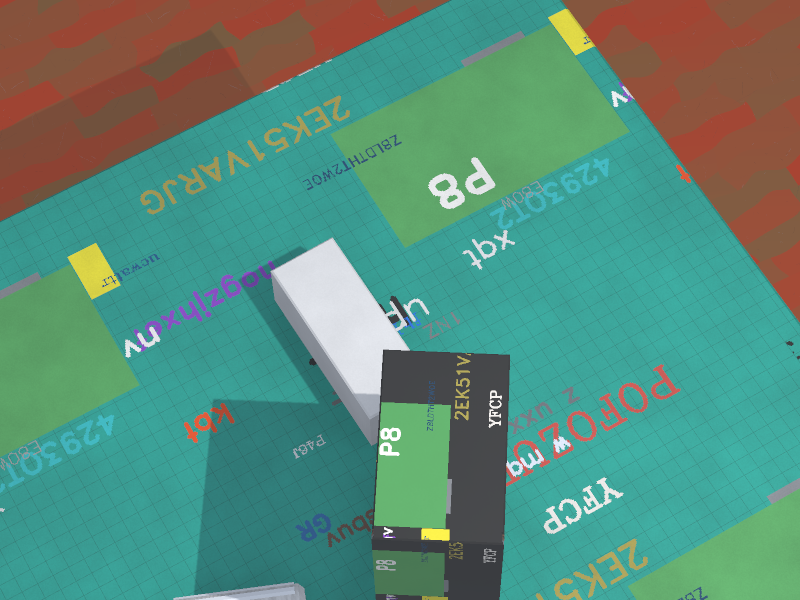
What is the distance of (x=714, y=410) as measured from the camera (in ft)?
3.947

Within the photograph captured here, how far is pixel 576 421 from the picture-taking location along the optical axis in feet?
3.941

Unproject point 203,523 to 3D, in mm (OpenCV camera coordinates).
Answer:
(-106, 121, 1177)

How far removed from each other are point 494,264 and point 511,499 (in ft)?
0.473

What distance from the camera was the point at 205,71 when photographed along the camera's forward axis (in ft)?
6.982

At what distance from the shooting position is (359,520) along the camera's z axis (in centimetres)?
117.7

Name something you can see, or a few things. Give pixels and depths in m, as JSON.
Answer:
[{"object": "box", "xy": [440, 476], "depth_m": 1.009}]

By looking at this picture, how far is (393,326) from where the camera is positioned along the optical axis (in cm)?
118.7

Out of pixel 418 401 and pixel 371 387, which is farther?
pixel 371 387

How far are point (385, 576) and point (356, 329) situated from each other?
0.186 m

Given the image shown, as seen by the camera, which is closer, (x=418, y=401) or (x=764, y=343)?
(x=418, y=401)

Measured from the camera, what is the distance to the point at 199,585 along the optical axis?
1.162m

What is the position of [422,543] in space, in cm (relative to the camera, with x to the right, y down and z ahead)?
(1.0, 11.2, 99.8)

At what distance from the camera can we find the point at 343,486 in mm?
1186

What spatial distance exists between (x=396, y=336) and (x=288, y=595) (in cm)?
15.3

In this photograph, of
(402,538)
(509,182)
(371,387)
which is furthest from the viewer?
(509,182)

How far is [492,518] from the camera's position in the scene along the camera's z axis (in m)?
0.999

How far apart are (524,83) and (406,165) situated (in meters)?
0.090
